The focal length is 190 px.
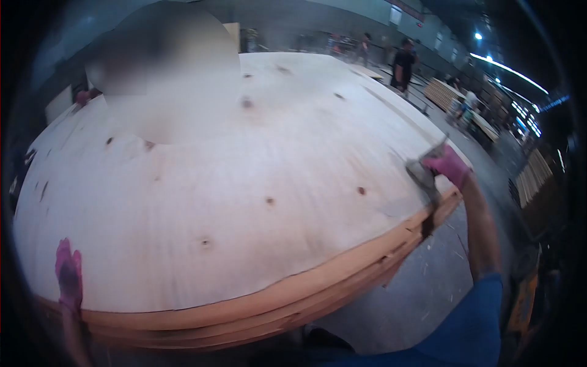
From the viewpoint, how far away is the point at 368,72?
7312 millimetres

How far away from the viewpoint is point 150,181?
0.31 meters

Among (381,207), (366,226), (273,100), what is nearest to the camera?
(366,226)

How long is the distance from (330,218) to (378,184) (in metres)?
0.15

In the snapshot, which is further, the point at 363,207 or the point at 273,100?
the point at 273,100

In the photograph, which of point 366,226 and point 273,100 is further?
point 273,100

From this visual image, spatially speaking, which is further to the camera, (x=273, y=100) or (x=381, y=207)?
(x=273, y=100)

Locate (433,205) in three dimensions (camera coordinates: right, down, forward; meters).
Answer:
(0.339, 0.068, 0.364)

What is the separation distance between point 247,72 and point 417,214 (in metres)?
0.84

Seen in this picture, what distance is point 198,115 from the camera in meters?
0.47

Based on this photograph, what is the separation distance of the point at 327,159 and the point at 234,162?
0.20 metres

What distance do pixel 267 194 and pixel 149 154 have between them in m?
0.33

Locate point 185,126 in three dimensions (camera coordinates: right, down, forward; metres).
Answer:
(-0.295, -0.138, 0.433)

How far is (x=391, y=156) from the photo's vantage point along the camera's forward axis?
0.45 meters

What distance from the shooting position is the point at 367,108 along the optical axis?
25.13 inches

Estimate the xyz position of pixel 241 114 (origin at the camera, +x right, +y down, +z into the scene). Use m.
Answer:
(-0.151, -0.180, 0.495)

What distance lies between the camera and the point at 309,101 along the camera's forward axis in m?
0.59

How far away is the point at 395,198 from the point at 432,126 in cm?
64.8

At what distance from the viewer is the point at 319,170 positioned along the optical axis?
0.38 meters

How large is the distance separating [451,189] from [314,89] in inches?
23.54

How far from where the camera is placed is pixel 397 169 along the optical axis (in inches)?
16.60

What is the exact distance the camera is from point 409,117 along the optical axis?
68.7 cm

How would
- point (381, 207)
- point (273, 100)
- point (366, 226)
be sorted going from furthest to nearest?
point (273, 100) → point (381, 207) → point (366, 226)
